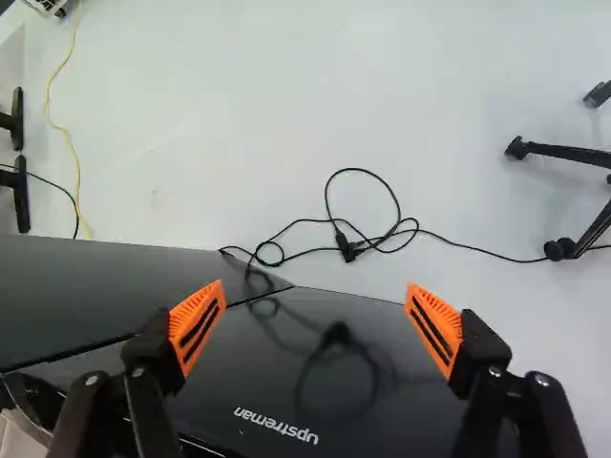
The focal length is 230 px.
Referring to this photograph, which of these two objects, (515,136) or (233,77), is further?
(233,77)

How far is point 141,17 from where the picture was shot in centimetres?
141.4

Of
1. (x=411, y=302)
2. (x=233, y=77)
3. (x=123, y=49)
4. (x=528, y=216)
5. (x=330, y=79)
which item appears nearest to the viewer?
(x=411, y=302)

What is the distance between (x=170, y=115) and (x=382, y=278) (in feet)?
4.57

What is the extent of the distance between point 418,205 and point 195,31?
62.13 inches

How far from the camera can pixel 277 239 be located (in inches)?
39.66

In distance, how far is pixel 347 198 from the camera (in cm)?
95.2

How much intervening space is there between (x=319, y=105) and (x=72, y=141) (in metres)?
1.66

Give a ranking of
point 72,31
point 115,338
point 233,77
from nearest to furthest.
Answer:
point 115,338 → point 233,77 → point 72,31

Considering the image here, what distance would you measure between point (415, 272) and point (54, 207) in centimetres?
215.9

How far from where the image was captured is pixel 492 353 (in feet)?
0.37

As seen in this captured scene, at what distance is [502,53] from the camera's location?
2.804ft

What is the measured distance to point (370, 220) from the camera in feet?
3.02

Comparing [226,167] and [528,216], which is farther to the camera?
[226,167]

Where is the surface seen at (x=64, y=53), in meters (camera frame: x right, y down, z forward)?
(-1.891, -1.409, 1.596)

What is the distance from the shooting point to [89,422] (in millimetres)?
83

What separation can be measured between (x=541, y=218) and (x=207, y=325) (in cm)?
108.2

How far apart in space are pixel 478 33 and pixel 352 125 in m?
0.61

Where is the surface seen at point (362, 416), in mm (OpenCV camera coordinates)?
(41, 150, 192)

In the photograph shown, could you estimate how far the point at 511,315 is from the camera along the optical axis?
2.539 feet

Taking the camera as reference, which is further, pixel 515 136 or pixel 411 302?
pixel 515 136

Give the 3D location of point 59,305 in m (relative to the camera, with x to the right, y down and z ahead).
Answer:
(-0.335, 0.087, 0.288)

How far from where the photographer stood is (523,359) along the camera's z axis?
75.0 cm
